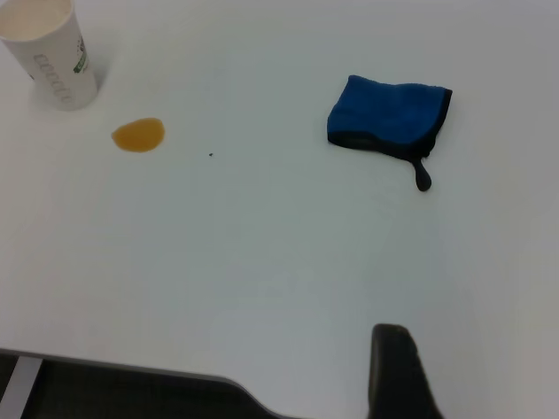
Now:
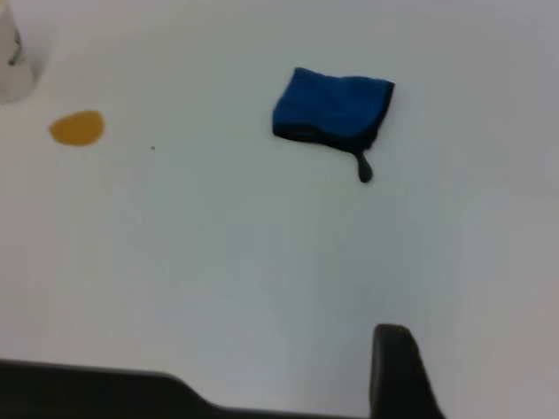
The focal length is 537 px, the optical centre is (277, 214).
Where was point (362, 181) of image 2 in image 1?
[421, 189]
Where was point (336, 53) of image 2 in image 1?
[392, 62]
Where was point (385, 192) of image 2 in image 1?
[444, 201]
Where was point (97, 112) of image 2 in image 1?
[158, 120]
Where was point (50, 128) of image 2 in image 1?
[113, 135]
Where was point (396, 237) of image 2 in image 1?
[455, 247]
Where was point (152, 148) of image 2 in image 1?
[211, 155]
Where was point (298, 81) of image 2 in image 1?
[352, 88]
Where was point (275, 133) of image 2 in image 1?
[330, 140]
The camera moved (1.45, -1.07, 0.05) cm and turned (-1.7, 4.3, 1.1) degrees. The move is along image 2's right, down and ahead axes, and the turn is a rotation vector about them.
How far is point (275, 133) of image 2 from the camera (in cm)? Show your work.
In image 1: (330, 140)
Lens distortion: small
Corrected for the turn = (330, 140) rotated by (1.7, -4.3, -1.1) degrees = (288, 123)
Disparity in x = 288 - 275 = 13 px
Pixels from centre = 288 - 277 = 11 px
Depth = (focal length · move right - pixels from centre · move ahead) / disparity = (537 · 1.45 - 11 · 0.05) / 13 = (778.65 - 0.55) / 13 = 778.1 / 13 = 59.9 cm
